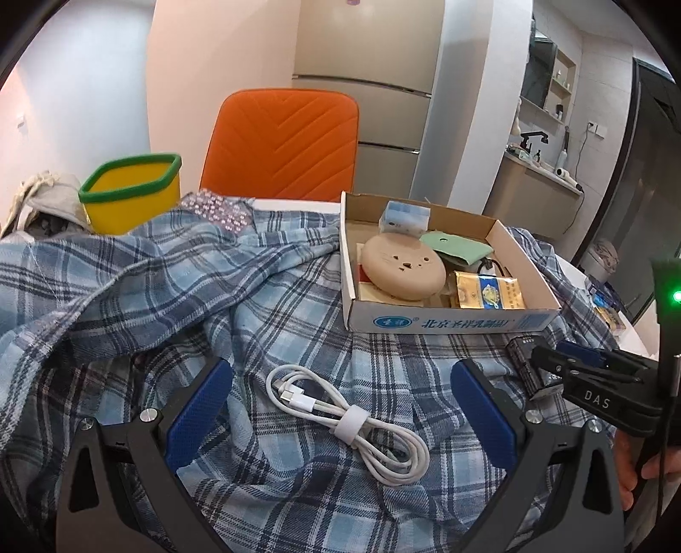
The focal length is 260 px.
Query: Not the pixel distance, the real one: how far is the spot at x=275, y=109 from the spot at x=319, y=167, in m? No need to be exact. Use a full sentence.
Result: In the real scene, the spot at x=275, y=109 and the spot at x=319, y=167 are separated by 0.18 meters, point to point.
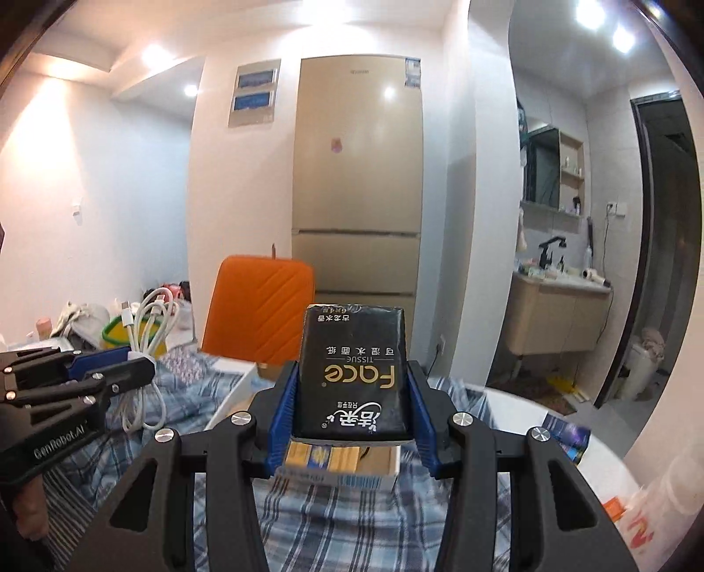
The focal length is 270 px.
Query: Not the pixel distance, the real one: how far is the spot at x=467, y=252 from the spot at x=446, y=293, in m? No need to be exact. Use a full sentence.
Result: In the real scene, the spot at x=467, y=252 and the spot at x=446, y=293 are separated by 0.33 meters, point to point.
